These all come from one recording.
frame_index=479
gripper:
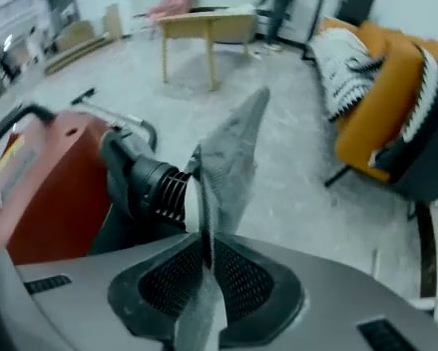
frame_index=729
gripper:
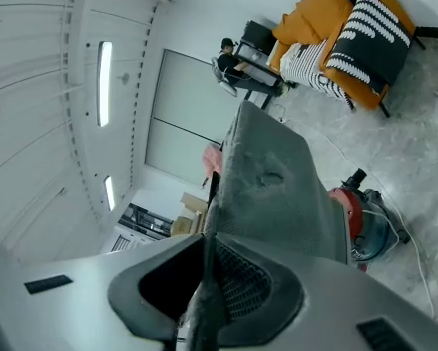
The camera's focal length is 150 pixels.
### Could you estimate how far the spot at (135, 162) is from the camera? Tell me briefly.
About 449.6 cm from the camera.

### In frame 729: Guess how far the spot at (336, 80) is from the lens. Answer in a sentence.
I'd say 60.0 cm.

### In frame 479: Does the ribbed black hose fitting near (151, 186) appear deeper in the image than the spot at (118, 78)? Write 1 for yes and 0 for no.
0

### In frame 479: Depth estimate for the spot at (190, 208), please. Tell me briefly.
Approximately 11.3 cm.

